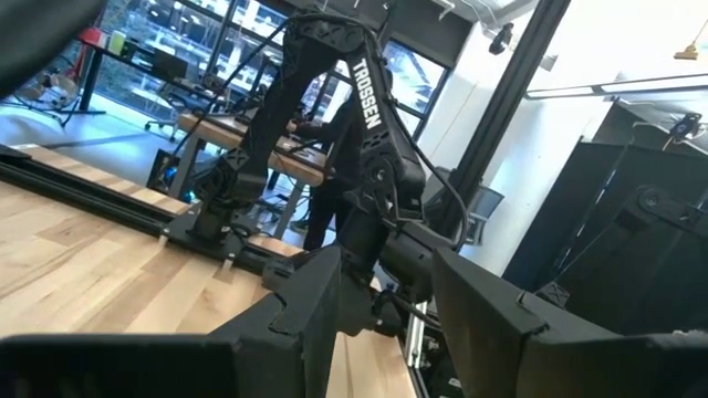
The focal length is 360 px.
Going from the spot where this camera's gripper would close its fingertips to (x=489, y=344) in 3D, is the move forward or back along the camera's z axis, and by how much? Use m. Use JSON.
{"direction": "back", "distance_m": 0.039}

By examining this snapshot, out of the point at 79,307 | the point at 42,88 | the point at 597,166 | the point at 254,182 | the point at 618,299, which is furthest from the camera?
the point at 42,88

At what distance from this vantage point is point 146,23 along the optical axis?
376.0 cm

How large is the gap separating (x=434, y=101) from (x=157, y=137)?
3.25 meters

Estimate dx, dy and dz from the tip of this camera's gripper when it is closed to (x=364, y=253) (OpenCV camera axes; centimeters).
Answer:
(-0.1, 3.9, 29.9)

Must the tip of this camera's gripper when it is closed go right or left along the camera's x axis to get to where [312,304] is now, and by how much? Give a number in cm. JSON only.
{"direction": "left", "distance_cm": 1.9}

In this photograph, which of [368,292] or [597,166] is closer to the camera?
[368,292]

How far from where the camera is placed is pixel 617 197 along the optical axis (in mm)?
2066

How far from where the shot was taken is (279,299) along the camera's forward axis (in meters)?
0.07

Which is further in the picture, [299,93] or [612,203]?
[612,203]

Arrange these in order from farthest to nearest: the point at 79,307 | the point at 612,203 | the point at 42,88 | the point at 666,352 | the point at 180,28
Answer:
the point at 180,28
the point at 42,88
the point at 612,203
the point at 79,307
the point at 666,352

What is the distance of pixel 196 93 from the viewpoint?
3594 mm

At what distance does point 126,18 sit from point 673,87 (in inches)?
191.36

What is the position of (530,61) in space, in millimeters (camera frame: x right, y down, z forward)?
(274, -222, 559)

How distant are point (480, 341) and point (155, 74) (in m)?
4.21

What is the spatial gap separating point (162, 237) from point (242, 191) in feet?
0.49

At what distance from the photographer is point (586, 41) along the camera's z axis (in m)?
3.15

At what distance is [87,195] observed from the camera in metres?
0.58

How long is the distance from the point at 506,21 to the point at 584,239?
2755 millimetres

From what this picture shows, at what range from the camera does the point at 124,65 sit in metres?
3.71

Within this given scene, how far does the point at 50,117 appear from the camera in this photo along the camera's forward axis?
10.814 feet

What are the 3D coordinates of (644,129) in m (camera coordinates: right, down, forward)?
(2.782, -0.701, 3.421)

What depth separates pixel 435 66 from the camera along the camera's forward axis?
4103 mm

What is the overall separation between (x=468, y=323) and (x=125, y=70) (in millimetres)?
4623

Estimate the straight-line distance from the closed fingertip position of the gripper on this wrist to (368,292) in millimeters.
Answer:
319

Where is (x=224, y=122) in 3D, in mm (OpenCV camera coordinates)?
(-721, -438, 1948)
